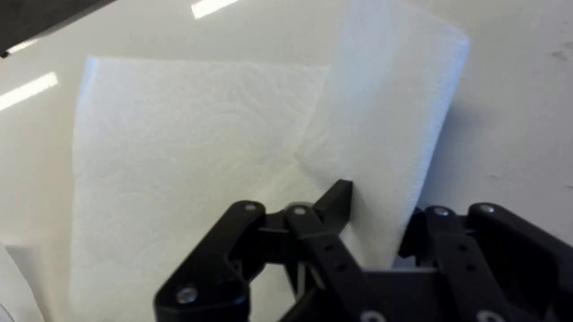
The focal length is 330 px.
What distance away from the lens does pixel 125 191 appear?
20.1 centimetres

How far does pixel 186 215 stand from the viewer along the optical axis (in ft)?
0.641

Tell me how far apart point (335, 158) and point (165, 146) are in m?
0.101

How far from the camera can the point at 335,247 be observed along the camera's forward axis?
0.316ft

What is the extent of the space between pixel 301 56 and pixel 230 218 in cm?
9.5

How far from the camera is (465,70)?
5.98 inches

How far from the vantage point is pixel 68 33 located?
0.665ft

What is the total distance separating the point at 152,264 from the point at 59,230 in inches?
2.92

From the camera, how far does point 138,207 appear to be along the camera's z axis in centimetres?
20.0

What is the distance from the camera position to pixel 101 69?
0.652ft

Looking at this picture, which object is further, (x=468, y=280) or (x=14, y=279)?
(x=14, y=279)

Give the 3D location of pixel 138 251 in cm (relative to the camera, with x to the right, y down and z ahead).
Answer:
(-9.3, 5.5, 20.4)

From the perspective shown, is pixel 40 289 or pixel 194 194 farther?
pixel 40 289

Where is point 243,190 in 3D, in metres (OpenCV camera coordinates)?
(-0.026, 0.016, 0.188)

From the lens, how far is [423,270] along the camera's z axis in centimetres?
9.5

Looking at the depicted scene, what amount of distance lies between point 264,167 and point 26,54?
17.4 cm

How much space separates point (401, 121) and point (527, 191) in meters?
0.072

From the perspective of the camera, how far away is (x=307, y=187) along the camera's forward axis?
0.584 feet

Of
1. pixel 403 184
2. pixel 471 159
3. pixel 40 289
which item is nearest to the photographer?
pixel 403 184

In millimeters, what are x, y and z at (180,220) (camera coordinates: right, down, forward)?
(-65, 35, 196)

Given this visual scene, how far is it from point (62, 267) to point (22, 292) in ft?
0.142

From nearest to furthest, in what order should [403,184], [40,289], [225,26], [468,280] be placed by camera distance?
[468,280] → [403,184] → [225,26] → [40,289]

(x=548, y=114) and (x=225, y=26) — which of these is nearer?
(x=548, y=114)
